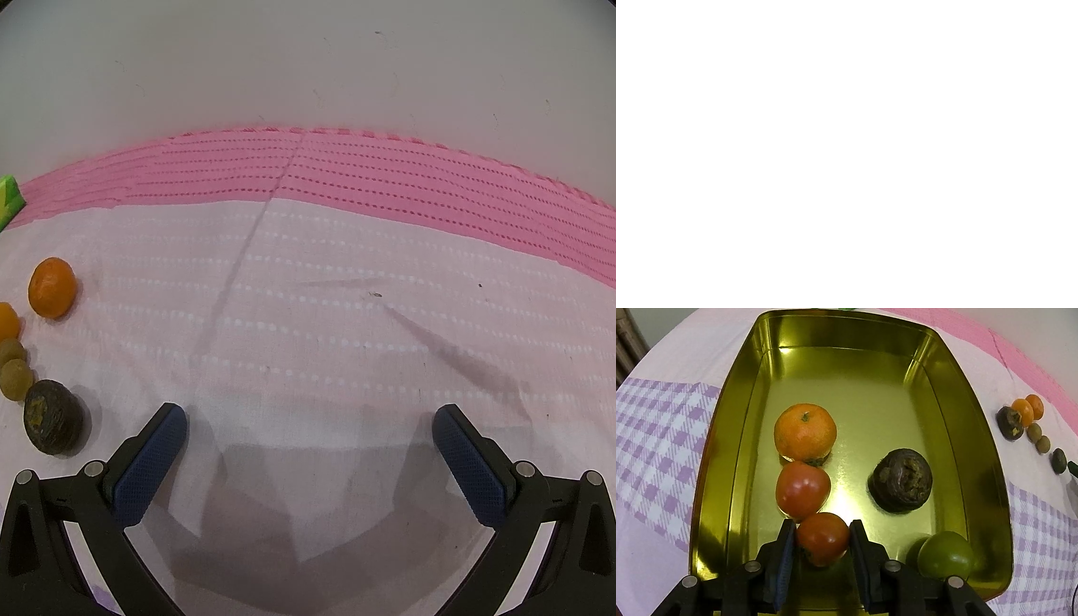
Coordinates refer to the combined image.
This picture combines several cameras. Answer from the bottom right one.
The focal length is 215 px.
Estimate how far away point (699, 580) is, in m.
0.067
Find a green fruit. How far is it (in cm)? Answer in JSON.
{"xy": [946, 554], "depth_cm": 10.0}
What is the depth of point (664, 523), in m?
0.127
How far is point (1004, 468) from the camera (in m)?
0.159
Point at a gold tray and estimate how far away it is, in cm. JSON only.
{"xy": [981, 429], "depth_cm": 12.0}
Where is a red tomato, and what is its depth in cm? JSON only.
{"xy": [825, 542], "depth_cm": 10.3}
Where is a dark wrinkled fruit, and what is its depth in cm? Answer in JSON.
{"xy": [901, 480], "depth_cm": 12.5}
